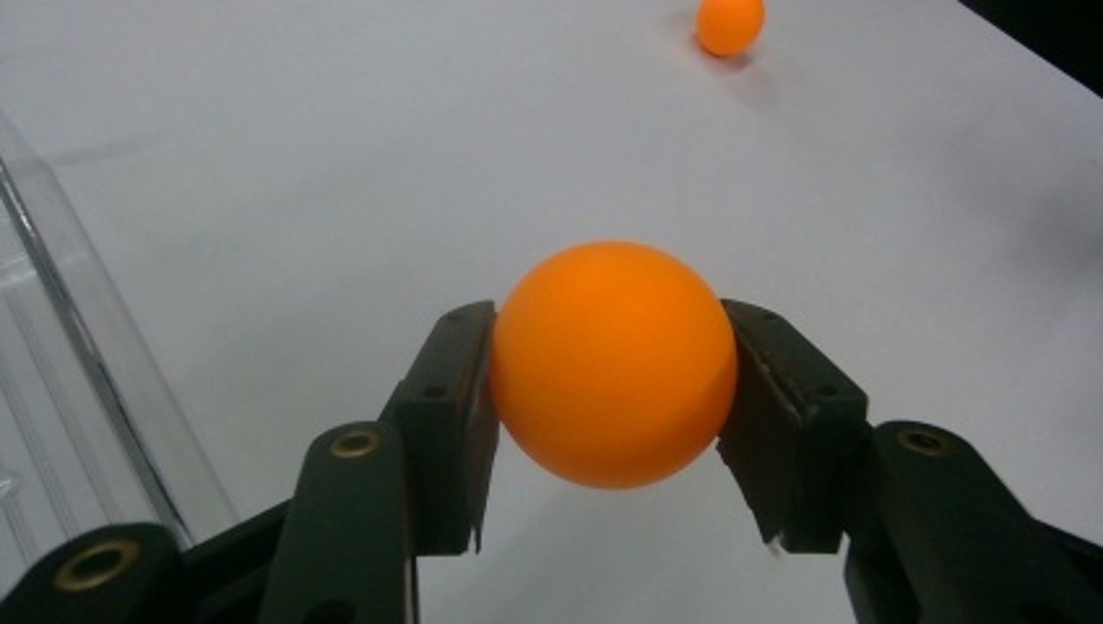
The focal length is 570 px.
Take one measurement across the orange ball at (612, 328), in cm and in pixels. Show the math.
Physical size ≈ 3.3 cm
Opposite edges: (612, 243), (612, 487)
Size in pixels = 487 - 243 = 244 px
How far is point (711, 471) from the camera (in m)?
0.220
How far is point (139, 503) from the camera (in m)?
0.175
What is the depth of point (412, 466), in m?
0.076
